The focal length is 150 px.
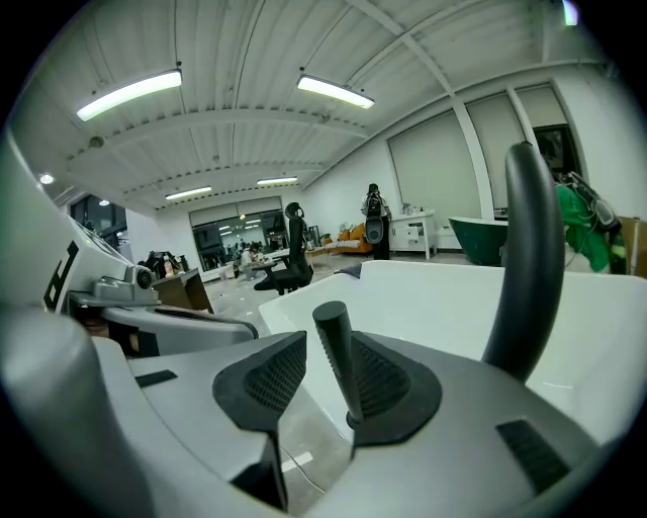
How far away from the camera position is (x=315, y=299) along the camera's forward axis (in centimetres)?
73.2

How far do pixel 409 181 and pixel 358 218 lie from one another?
1.725 m

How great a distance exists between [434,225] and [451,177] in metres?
0.942

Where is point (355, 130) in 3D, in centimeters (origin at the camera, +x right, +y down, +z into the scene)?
(60.4, -267.2, 261.6)

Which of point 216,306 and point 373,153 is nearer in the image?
point 216,306

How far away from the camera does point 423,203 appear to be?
2.709 m

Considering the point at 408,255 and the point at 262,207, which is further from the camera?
the point at 262,207

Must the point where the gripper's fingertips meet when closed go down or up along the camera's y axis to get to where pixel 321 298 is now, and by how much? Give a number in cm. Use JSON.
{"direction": "down", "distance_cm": 15.3}

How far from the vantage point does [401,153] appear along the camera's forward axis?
8.811 feet

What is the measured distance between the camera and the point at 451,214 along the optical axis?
2.316 metres

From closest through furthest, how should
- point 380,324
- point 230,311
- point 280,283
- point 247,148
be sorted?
point 380,324 → point 280,283 → point 230,311 → point 247,148

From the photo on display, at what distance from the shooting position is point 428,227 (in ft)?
7.673

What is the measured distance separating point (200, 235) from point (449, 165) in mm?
6898

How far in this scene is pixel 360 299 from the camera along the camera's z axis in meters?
0.840

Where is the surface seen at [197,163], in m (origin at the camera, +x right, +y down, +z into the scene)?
(-2.824, -2.069, 2.427)

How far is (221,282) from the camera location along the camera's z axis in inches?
160.41

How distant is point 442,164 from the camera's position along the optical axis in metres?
2.136

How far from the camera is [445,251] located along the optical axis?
2482mm

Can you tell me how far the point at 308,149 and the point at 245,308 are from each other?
12.423 ft

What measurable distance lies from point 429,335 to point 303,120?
3153 mm

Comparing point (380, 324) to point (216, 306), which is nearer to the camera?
point (380, 324)

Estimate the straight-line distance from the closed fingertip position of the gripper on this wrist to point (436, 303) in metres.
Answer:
0.759

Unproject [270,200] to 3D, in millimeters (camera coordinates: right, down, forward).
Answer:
(-1956, -1987, 4971)

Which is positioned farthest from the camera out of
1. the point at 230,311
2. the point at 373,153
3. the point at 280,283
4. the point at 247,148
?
the point at 373,153

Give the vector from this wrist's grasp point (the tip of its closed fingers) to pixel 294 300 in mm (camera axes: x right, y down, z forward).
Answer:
(-140, 147, 575)

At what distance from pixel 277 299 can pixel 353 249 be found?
3.243m

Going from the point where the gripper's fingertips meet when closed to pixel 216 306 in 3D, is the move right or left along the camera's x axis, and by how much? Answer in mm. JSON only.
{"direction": "left", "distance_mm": 1932}
